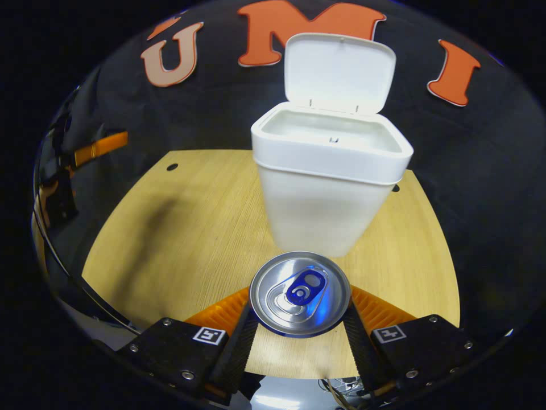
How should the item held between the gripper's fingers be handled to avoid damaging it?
Grip it gently and keep it upright.
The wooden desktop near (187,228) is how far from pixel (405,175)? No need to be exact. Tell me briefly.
They're about 718 millimetres apart.
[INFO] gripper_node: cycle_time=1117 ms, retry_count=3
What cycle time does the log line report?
The log line reports a cycle time of 1117 ms.
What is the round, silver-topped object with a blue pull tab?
A beverage can.
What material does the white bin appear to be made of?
Plastic.
